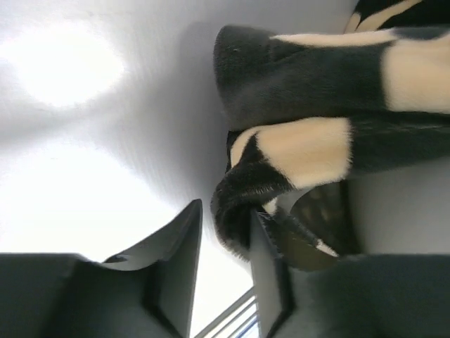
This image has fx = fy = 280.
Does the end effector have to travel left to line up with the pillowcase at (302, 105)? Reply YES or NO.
NO
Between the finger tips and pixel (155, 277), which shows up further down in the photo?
Pixel (155, 277)
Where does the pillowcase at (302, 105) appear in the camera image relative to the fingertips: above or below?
Above
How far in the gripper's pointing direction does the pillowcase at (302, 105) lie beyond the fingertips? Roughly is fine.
Approx. 3 cm
